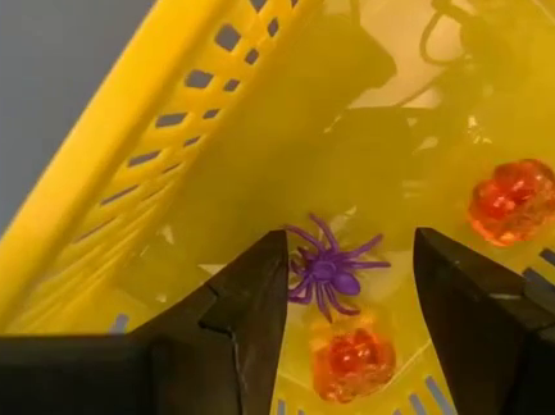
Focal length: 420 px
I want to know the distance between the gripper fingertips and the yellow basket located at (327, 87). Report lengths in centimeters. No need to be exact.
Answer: About 4 cm.
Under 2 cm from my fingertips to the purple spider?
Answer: Yes.
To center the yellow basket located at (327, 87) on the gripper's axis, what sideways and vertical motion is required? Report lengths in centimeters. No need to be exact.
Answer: Left 1 cm; up 4 cm.
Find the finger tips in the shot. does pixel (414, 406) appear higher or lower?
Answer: Lower.
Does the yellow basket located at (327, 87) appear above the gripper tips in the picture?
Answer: Yes.
